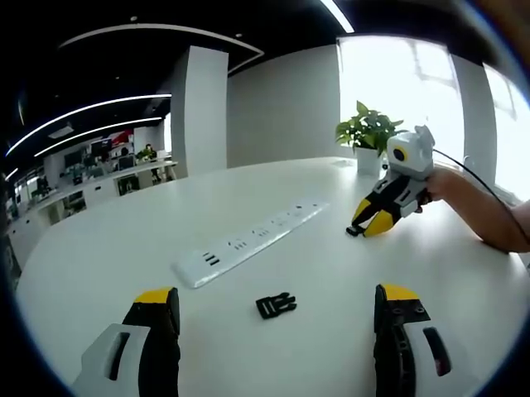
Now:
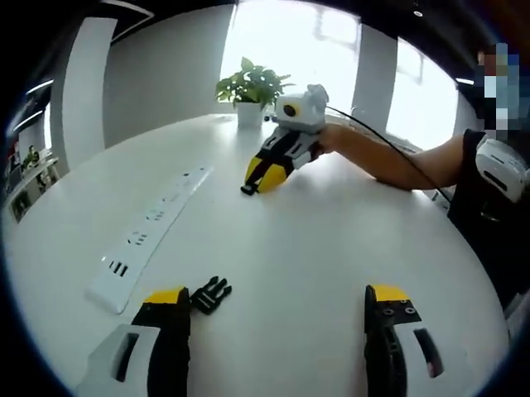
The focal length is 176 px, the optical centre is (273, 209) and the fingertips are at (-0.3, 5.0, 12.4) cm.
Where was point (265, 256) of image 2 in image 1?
[345, 292]
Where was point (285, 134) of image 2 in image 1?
[395, 178]
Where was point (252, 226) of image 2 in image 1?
[347, 264]
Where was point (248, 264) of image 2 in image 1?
[325, 293]
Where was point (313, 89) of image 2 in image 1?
[419, 131]
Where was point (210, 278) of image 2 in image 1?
[282, 292]
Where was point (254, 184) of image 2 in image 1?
[359, 226]
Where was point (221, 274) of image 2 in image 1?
[292, 292]
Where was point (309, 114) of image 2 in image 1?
[417, 159]
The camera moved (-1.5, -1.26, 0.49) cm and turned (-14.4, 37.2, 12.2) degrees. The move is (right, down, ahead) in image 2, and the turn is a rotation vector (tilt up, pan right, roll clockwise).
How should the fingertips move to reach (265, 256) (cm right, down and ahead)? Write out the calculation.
Same point in image 1: (345, 292)
Lens distortion: too large to triangulate
Estimated depth ~ 16.4 cm
Right of the camera ~ -0.7 cm
Down from the camera ~ 4.6 cm
From the fingertips = (right, down, depth) - fingertips = (-0.7, 4.6, 16.4) - (-0.3, 5.0, 12.4) = (-0.4, -0.4, 4.0) cm
If I closed now, would that point be between the fingertips? no
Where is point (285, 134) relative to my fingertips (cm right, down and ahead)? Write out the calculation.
Same point in image 1: (395, 178)
Lens distortion: too large to triangulate
Estimated depth ~ 28.2 cm
Right of the camera ~ 2.1 cm
Down from the camera ~ -12.8 cm
From the fingertips = (right, down, depth) - fingertips = (2.1, -12.8, 28.2) - (-0.3, 5.0, 12.4) = (2.4, -17.8, 15.8) cm
If I closed now, would that point be between the fingertips? no
